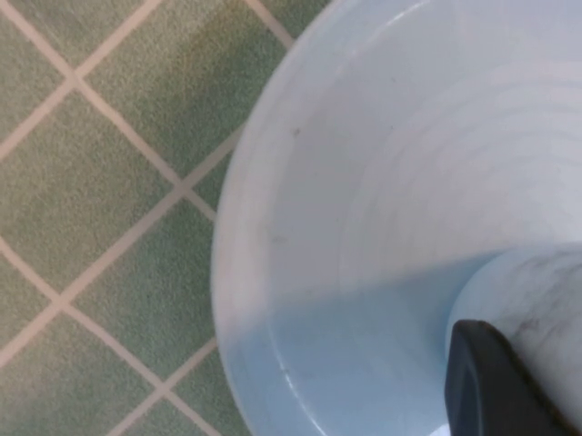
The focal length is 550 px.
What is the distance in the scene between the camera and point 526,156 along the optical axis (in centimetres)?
15.5

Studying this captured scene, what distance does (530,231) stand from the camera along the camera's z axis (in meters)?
0.157

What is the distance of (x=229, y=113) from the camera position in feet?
0.517

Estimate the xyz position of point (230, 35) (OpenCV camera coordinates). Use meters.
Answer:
(-0.017, -0.052, 0.154)

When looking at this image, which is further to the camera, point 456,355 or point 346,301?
point 346,301

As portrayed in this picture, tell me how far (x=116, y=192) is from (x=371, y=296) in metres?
0.079

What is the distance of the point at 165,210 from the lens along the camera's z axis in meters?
0.161

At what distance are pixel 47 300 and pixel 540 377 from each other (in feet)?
0.436

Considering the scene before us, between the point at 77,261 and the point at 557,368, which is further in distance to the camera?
the point at 77,261

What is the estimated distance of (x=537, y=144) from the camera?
15.5cm

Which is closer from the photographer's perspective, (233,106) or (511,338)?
(511,338)

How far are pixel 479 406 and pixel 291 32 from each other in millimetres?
112

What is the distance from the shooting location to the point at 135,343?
16.8 cm

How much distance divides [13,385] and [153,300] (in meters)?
0.050

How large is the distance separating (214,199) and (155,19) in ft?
0.169

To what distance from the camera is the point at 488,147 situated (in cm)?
15.5

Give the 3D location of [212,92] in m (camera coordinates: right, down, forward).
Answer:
(-0.023, -0.037, 0.156)

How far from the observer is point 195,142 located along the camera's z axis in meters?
0.158

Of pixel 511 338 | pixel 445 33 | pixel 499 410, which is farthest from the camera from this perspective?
pixel 445 33

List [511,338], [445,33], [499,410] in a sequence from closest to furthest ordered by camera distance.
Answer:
[499,410] < [511,338] < [445,33]

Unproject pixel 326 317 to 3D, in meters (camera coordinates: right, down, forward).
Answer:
(0.010, 0.027, 0.161)

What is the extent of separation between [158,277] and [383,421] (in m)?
0.078

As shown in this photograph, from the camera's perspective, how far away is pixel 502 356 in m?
0.097
